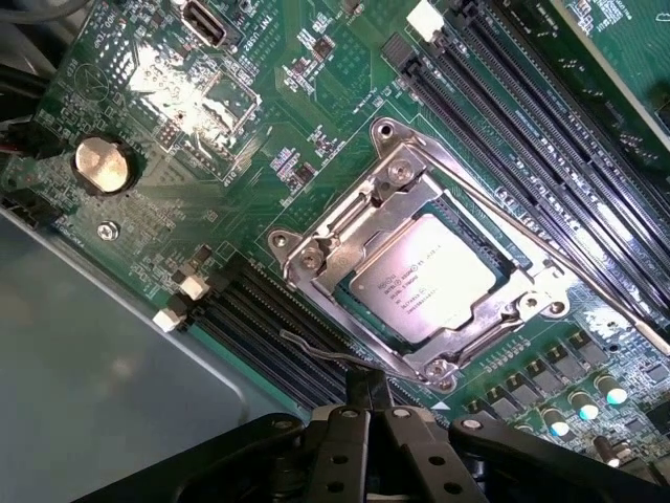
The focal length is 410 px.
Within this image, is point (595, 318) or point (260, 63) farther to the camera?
point (595, 318)

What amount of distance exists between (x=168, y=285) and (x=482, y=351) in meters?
0.133

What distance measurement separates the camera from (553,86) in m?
0.126

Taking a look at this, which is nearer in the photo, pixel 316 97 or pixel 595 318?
pixel 316 97

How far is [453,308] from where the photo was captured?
15.7 centimetres

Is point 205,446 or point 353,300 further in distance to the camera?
point 353,300

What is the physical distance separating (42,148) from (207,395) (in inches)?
4.42

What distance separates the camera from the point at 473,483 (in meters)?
0.074

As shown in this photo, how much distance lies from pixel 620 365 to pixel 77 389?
21.2 cm

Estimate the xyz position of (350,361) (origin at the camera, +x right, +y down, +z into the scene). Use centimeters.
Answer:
(0.7, 4.5, 17.7)

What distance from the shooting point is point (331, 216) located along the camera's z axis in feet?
0.491

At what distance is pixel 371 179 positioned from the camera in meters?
0.142

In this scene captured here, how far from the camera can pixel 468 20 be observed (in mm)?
112

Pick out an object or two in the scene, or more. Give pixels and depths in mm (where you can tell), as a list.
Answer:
- thin wire lever (315, 350)
- coin battery (103, 166): 149 mm
- cpu (434, 280): 152 mm
- green motherboard (261, 127): 144 mm

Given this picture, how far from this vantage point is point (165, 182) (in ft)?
0.510

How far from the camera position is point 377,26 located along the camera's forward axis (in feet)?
0.419

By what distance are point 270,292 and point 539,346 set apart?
4.41 inches

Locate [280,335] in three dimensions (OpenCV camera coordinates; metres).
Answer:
(-0.023, 0.034, 0.174)
